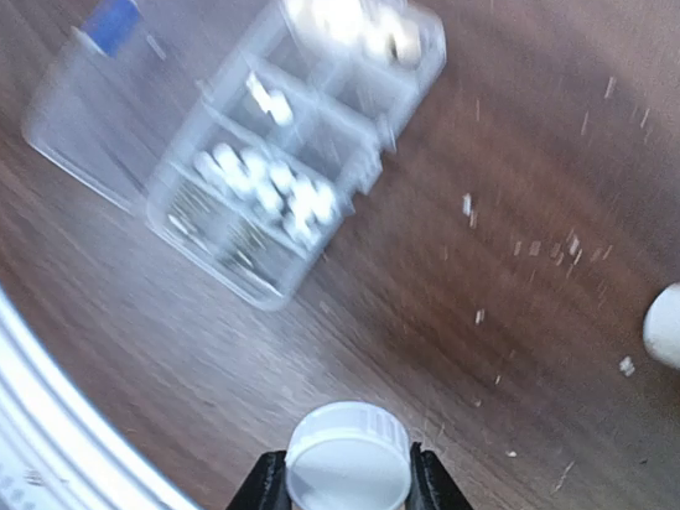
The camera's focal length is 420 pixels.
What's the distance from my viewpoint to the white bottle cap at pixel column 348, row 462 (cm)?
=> I'd say 8.1cm.
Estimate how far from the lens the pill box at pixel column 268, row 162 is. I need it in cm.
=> I'd say 16.3cm.
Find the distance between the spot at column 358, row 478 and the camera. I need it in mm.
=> The depth is 81mm.
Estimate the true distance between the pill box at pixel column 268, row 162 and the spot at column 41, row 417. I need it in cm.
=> Estimated: 18.6cm.
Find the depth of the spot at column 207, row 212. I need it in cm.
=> It's roughly 16.6cm from the lens.
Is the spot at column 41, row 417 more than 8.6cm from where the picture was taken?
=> yes
